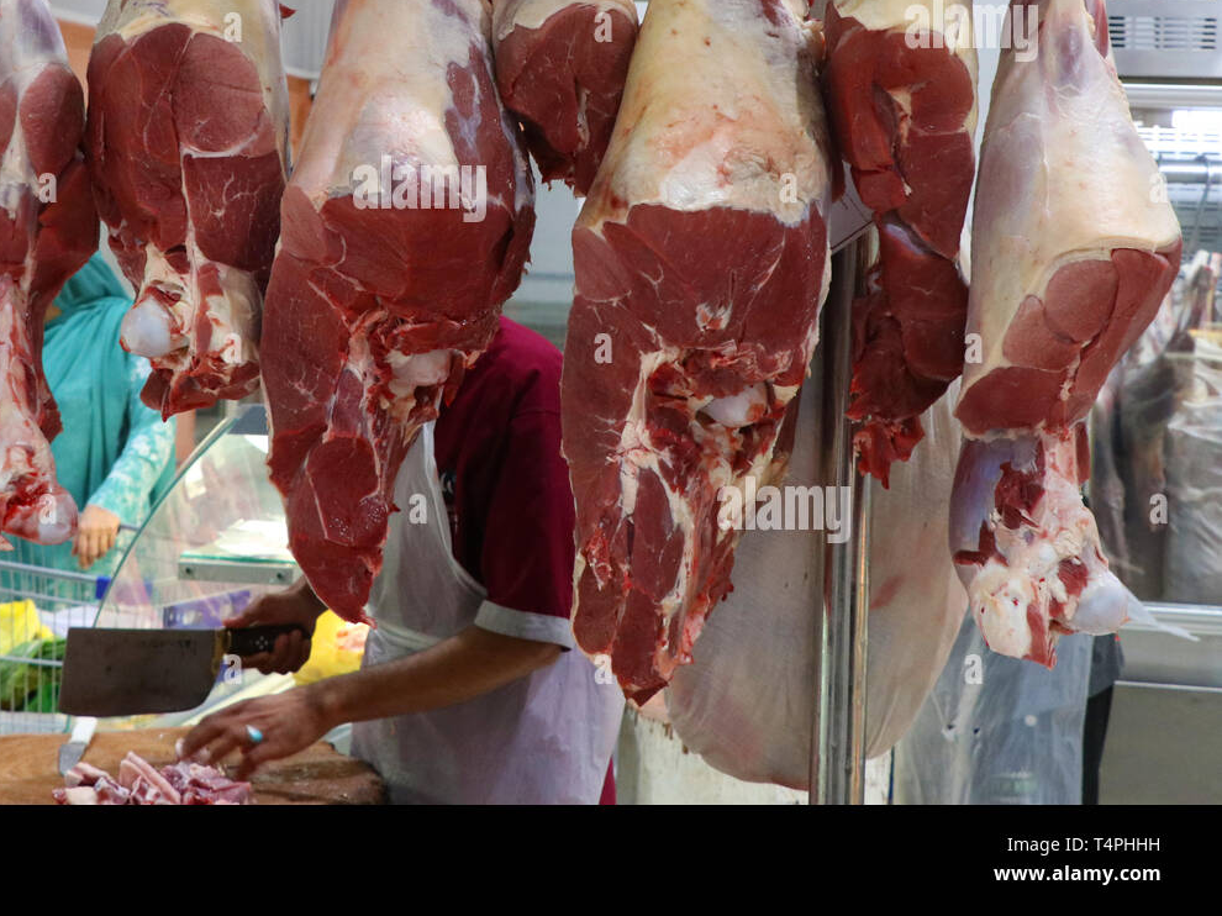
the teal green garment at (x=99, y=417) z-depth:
434 cm
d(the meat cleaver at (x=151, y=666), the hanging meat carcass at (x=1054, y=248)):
140 cm
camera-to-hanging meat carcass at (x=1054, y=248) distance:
203 cm
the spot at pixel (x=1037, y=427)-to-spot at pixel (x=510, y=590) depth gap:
82 cm
